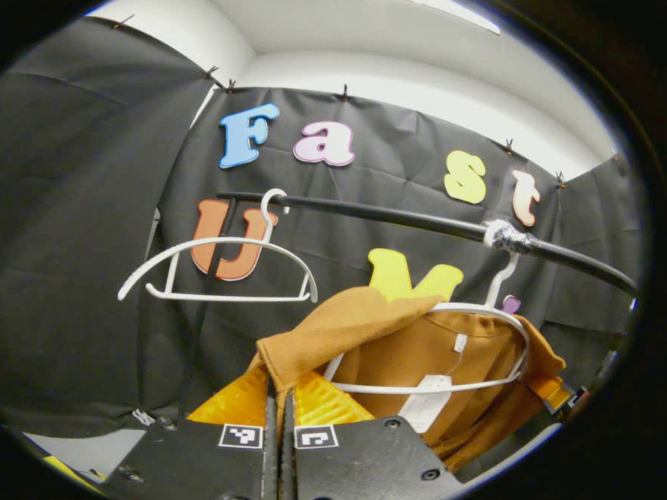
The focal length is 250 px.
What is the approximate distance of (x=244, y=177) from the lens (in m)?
0.82

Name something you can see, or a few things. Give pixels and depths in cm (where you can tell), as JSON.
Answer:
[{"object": "empty white hanger", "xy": [216, 271]}, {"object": "black rail", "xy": [404, 218], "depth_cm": 23.8}, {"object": "brown garment", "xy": [427, 357]}, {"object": "white tag", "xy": [427, 410]}]

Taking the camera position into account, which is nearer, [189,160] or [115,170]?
[115,170]

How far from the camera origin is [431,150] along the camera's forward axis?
2.592 feet

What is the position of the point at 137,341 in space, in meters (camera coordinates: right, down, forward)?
(-0.747, 0.420, 0.646)

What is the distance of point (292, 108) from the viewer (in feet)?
2.77

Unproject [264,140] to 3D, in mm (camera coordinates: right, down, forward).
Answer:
(-250, -497, 830)

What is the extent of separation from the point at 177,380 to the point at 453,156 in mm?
1488

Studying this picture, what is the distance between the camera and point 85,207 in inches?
17.85

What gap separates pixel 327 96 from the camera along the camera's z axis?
83.6 cm

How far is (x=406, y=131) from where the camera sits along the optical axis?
801 millimetres

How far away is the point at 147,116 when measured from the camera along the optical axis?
23.09 inches

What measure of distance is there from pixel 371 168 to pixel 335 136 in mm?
197

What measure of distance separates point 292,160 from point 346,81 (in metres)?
0.57

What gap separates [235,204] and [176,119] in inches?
31.35

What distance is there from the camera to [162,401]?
2.102 ft
